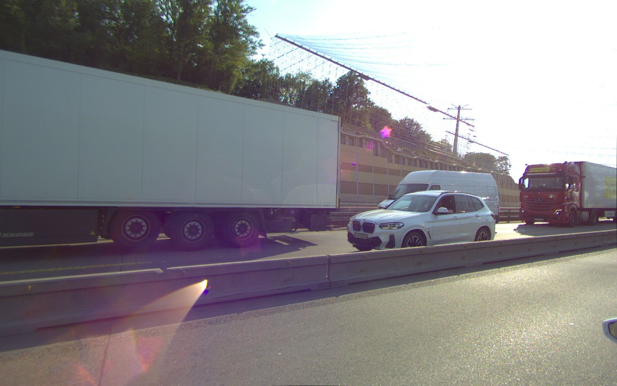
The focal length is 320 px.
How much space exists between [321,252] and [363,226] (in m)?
1.23

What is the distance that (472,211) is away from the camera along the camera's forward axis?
28.9 ft

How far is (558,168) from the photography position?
19.0 m

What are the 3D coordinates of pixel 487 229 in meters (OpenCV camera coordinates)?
(5.07, 0.93, 9.08)

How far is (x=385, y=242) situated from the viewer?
24.2ft

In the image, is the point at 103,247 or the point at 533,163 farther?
the point at 533,163

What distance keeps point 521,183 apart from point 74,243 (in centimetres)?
2347

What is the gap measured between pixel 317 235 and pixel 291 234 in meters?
1.29

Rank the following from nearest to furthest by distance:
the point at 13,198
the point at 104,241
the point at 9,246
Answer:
1. the point at 13,198
2. the point at 9,246
3. the point at 104,241

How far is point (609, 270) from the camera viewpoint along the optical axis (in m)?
6.95

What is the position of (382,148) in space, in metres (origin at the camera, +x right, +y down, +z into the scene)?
(16.95, -10.51, 74.41)

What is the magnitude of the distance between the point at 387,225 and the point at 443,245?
129cm

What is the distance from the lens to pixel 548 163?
64.0 ft

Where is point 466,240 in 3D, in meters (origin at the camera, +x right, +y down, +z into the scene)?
(3.58, 1.00, 7.26)

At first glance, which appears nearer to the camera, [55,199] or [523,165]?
[55,199]

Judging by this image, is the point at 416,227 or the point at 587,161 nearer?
the point at 416,227

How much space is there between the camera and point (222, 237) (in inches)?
406

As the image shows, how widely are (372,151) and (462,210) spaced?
6587 cm

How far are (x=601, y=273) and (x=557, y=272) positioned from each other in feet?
3.34

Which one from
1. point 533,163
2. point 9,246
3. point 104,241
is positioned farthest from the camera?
point 533,163

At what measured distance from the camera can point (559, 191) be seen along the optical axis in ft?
61.9

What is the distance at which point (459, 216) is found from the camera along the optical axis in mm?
8343

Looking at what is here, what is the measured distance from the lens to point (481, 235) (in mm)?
9002
